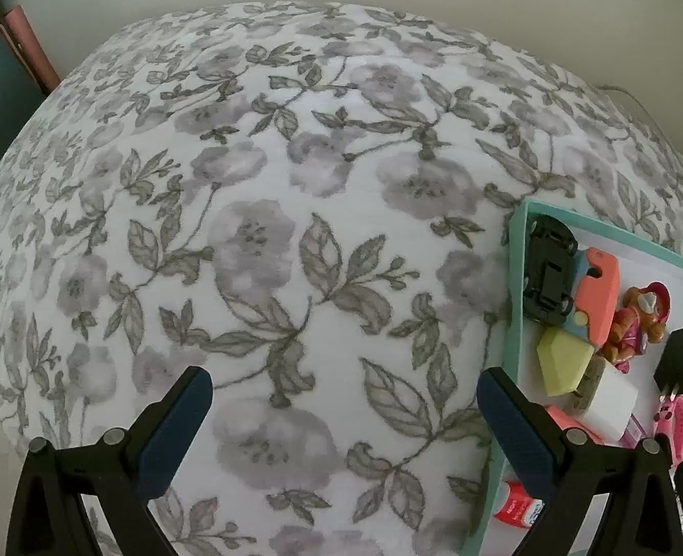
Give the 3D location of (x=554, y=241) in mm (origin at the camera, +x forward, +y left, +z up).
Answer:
(166, -136, 24)

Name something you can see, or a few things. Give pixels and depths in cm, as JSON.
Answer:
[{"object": "car", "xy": [549, 270], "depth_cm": 15.6}, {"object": "tray", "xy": [513, 286], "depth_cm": 16.9}]

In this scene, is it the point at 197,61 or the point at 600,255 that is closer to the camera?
the point at 600,255

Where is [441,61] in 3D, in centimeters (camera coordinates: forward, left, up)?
(26.7, -10.7, 23.2)

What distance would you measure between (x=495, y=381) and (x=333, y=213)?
0.150 m

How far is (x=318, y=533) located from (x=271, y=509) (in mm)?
32

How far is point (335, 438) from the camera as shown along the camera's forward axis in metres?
0.161

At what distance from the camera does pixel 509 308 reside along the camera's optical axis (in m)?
0.180

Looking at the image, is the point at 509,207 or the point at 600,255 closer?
the point at 600,255

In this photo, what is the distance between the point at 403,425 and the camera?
161 mm

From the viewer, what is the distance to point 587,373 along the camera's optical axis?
0.475 ft

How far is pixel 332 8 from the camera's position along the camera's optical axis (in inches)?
12.82

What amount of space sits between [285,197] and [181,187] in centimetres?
9.3

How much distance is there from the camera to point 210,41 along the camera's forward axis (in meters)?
0.319

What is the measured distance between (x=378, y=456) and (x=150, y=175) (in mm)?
282

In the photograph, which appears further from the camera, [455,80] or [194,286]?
[455,80]

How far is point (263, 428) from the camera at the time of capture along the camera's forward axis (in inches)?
6.45
